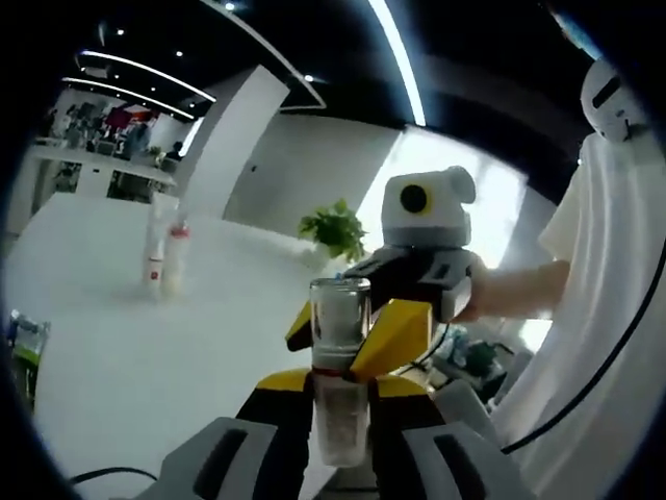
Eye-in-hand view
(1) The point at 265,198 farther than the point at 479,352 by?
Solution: About 1.64 metres.
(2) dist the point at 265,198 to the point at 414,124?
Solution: About 2.36 metres.
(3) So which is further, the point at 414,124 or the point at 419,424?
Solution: The point at 414,124.
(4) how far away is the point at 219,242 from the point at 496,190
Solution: About 2.77 metres.
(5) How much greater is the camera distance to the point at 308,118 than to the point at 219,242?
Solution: About 2.08 metres.
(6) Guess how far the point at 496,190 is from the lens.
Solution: About 2.03 metres.
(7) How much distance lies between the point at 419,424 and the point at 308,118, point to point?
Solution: About 3.76 metres.
